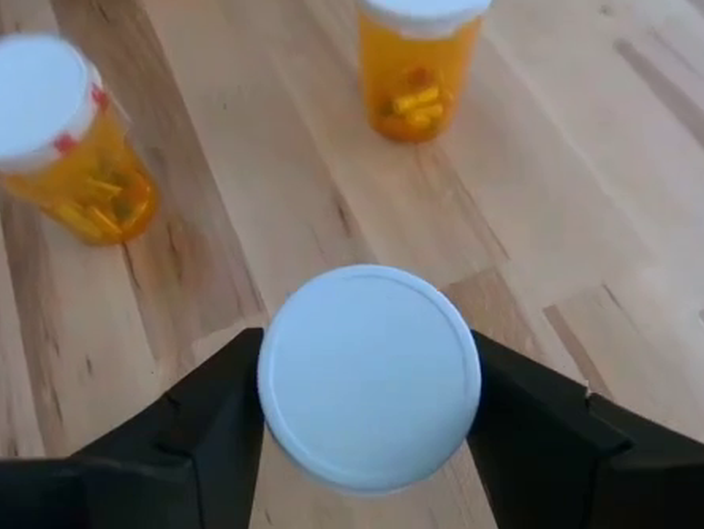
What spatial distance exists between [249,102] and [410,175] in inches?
3.07

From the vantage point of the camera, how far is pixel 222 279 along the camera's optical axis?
0.618 ft

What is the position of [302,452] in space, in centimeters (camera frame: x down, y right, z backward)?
(2.8, -0.7, -7.6)

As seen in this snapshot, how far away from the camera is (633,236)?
0.19 metres

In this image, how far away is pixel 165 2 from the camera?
24.4cm

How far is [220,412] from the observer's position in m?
0.07

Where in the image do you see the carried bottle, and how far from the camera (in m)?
(369, 377), 0.079 m

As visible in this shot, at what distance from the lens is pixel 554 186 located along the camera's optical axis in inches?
7.90

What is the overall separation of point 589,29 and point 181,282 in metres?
0.20

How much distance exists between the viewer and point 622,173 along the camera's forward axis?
202 mm

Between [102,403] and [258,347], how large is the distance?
0.356ft

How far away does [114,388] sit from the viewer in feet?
0.57

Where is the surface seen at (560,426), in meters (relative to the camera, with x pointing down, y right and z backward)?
(0.021, 0.027, -0.068)

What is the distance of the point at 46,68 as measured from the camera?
14.5 cm

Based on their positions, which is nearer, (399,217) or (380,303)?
(380,303)

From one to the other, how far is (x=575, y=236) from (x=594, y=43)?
95 millimetres

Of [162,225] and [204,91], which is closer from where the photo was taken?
[162,225]

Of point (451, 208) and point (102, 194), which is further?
point (451, 208)
